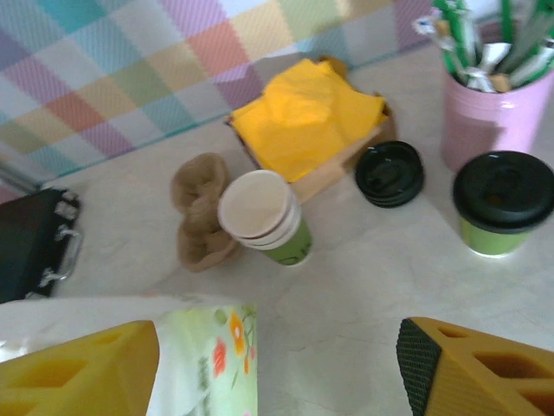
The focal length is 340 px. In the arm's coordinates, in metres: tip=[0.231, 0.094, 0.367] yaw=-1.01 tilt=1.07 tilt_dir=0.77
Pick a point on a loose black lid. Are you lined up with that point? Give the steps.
Loose black lid: pixel (389, 173)
Going straight down, the gripper lands at: (394, 402)
Offset right in the image ~ 0.047 m
Offset up in the image ~ 0.275 m
Image right, in the arm's axes = (cos(yaw), sin(yaw)) = (cos(-1.01), sin(-1.01)) = (0.532, -0.847)
Image up, in the arm's axes = (-sin(yaw), cos(yaw)) = (0.847, 0.532)
Move = offset right * image right + offset up * image up = 0.047 * (0.532, -0.847) + 0.275 * (0.847, 0.532) = (0.258, 0.106) m
Target = tip + move = (0.231, 0.094) + (0.258, 0.106) = (0.489, 0.200) m
Length of the move = sqrt(0.258**2 + 0.106**2) = 0.279 m
Lined up (within 0.02 m)? 0.279 >= 0.02, so no
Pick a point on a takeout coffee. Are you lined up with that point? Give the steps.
Takeout coffee: pixel (503, 204)
Going straight down, the gripper lands at: (394, 402)
Offset right in the image ~ 0.136 m
Offset up in the image ~ 0.149 m
Image right, in the arm's axes = (cos(yaw), sin(yaw)) = (cos(-1.01), sin(-1.01)) = (0.532, -0.847)
Image up, in the arm's axes = (-sin(yaw), cos(yaw)) = (0.847, 0.532)
Move = offset right * image right + offset up * image up = 0.136 * (0.532, -0.847) + 0.149 * (0.847, 0.532) = (0.199, -0.036) m
Target = tip + move = (0.231, 0.094) + (0.199, -0.036) = (0.430, 0.058) m
Length of the move = sqrt(0.199**2 + (-0.036)**2) = 0.202 m
Lined up (within 0.02 m)? 0.202 >= 0.02, so no
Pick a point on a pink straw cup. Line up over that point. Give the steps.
Pink straw cup: pixel (492, 121)
Going straight down, the gripper lands at: (394, 402)
Offset right in the image ~ 0.158 m
Offset up in the image ~ 0.249 m
Image right, in the arm's axes = (cos(yaw), sin(yaw)) = (cos(-1.01), sin(-1.01)) = (0.532, -0.847)
Image up, in the arm's axes = (-sin(yaw), cos(yaw)) = (0.847, 0.532)
Move = offset right * image right + offset up * image up = 0.158 * (0.532, -0.847) + 0.249 * (0.847, 0.532) = (0.295, -0.001) m
Target = tip + move = (0.231, 0.094) + (0.295, -0.001) = (0.526, 0.093) m
Length of the move = sqrt(0.295**2 + (-0.001)**2) = 0.295 m
Lined up before moving (within 0.02 m)? 0.295 >= 0.02, so no
